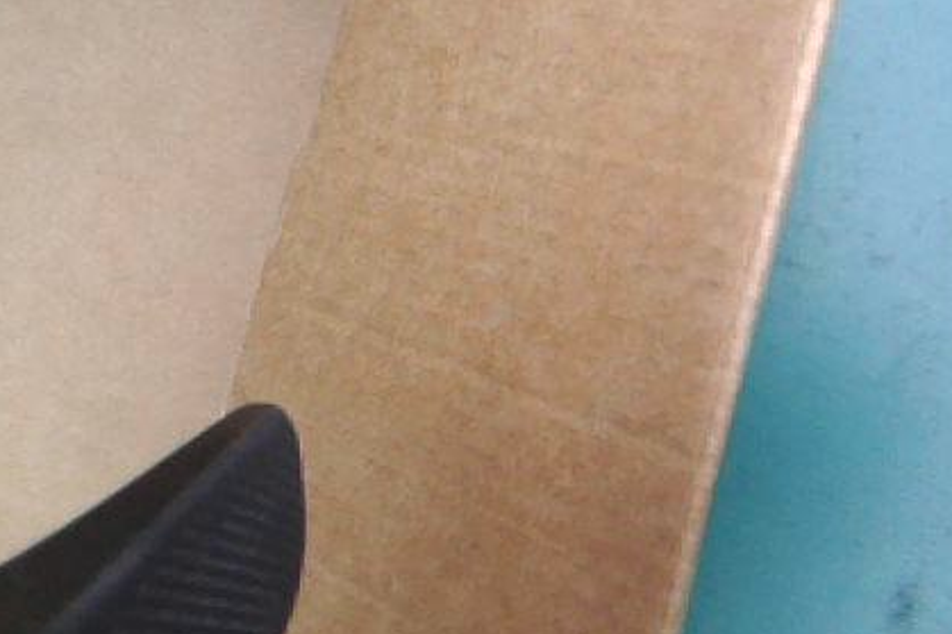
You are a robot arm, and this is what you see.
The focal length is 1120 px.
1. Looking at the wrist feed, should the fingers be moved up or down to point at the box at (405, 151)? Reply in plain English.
Pointing the TCP at the box means moving it in the image up.
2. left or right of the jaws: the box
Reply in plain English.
Compared with the jaws, the box is off to the left.
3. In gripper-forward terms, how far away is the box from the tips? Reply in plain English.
Projected onto the approach axis, the distance from the fingertips to the box comes to 7.6 centimeters.
